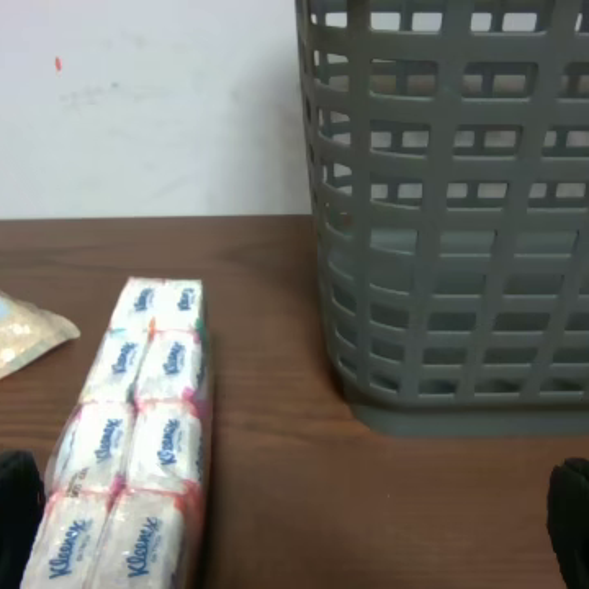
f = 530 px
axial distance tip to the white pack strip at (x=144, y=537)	0.066 m
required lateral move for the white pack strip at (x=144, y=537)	left
